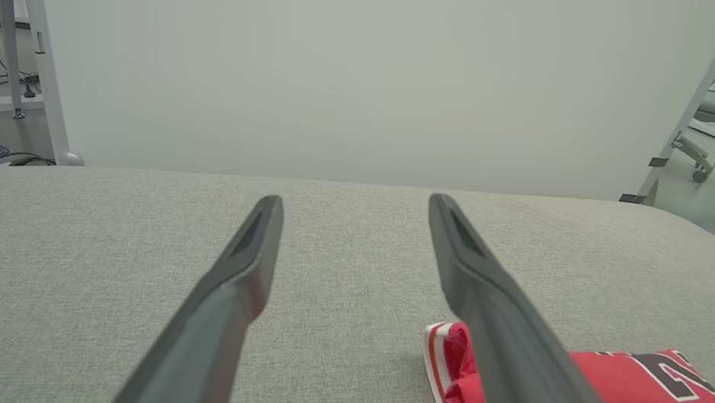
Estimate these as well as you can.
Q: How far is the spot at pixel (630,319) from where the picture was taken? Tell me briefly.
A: From where the picture was taken, the spot at pixel (630,319) is about 348 mm away.
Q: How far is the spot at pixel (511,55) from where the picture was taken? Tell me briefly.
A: From where the picture was taken, the spot at pixel (511,55) is about 650 mm away.
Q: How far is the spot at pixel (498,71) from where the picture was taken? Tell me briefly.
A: From where the picture was taken, the spot at pixel (498,71) is about 664 mm away.
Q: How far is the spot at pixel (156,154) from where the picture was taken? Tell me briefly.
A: From where the picture was taken, the spot at pixel (156,154) is about 685 mm away.
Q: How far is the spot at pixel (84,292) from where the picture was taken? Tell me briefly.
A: From where the picture was taken, the spot at pixel (84,292) is about 263 mm away.
